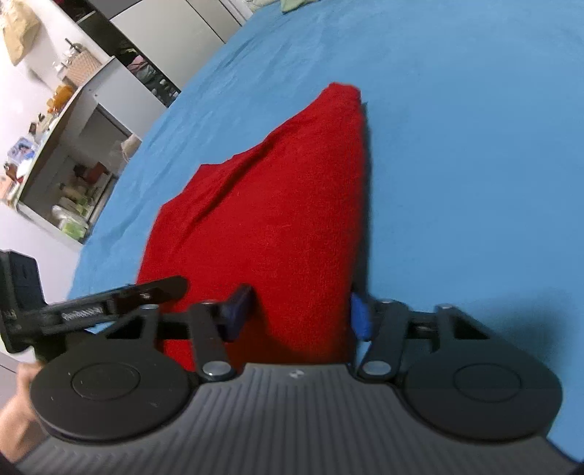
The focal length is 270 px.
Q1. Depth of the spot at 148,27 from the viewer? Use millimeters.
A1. 862 millimeters

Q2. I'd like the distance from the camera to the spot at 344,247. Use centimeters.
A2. 13 centimeters

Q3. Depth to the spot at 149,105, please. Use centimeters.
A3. 87 centimeters

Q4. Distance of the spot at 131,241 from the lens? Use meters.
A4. 0.35 meters

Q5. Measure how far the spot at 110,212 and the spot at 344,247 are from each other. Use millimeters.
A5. 531 millimeters

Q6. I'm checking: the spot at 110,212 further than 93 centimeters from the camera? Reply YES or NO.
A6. NO

